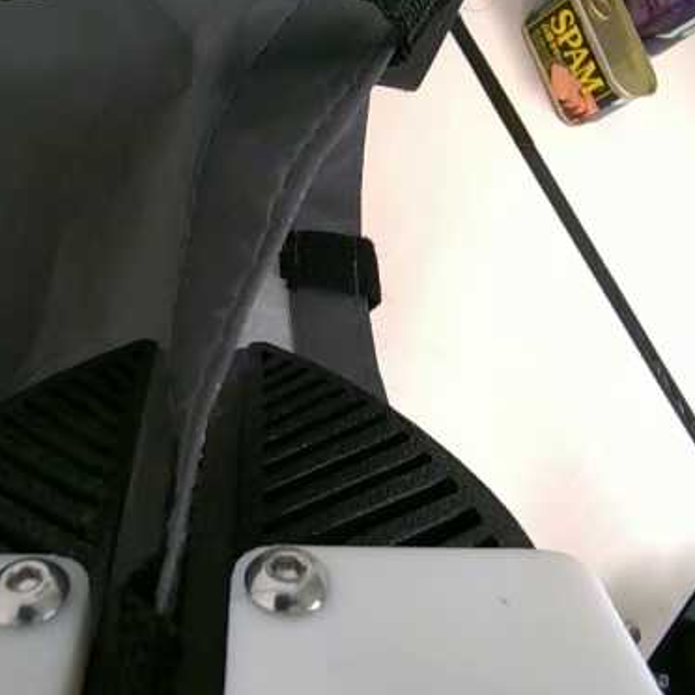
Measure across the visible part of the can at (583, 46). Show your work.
Physical size ≈ 6.5 cm
Endpoints: (539, 67), (632, 25)
Apparent size = √((632 - 539)² + (67 - 25)²) = 102 px
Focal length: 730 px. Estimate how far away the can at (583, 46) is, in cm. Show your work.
Distance from the camera = focal length × physical size / apparent size = 730 × 6.5 / 102 = 46.5 cm
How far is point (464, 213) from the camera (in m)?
0.421
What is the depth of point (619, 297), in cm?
47.8
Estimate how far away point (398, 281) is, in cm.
38.4
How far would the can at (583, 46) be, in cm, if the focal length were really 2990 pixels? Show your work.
Distance from the camera = focal length × physical size / apparent size = 2990 × 6.5 / 102 = 190.5 cm
